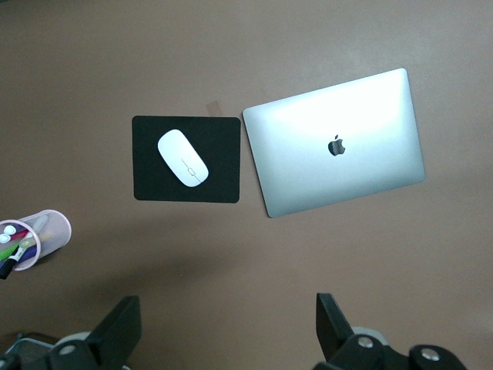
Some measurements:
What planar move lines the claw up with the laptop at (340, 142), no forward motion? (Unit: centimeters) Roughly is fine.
18 centimeters right, 11 centimeters up
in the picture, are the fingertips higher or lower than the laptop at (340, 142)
lower
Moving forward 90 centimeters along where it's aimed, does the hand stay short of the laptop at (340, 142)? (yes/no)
no
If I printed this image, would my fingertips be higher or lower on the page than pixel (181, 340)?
higher
